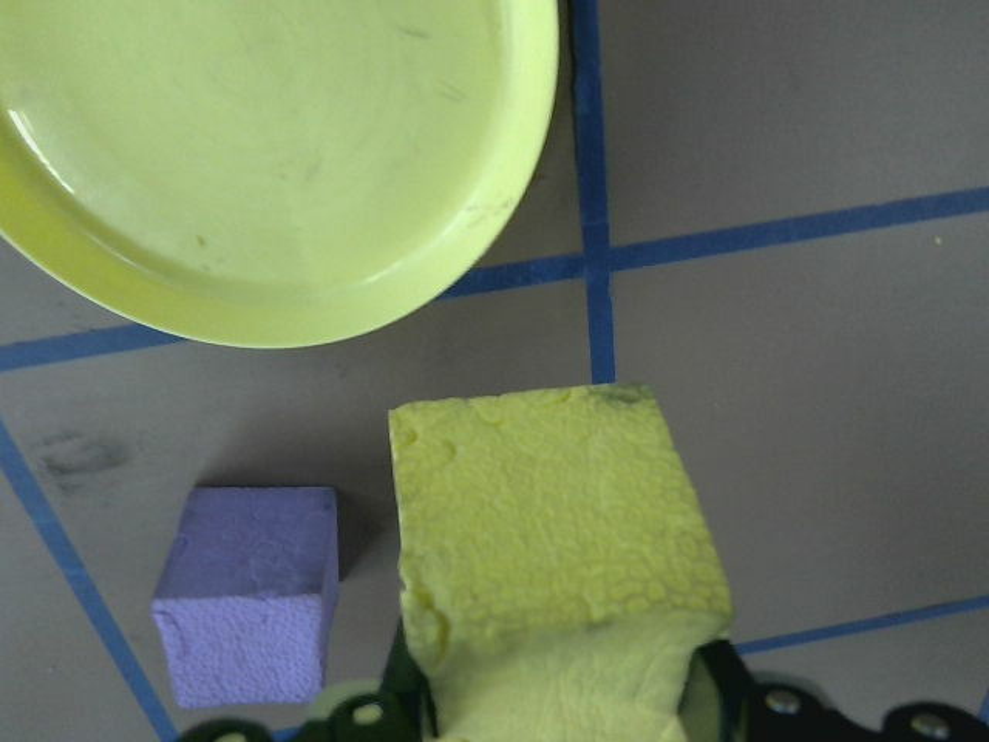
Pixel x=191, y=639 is 0.063 meters above the work surface.
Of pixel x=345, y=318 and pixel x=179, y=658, pixel x=345, y=318 is lower.
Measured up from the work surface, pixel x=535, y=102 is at 0.017 meters.
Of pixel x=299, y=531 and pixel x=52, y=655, pixel x=299, y=531 is higher.
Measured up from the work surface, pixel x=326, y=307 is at 0.017 meters.
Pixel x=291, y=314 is 0.017 meters above the work surface.
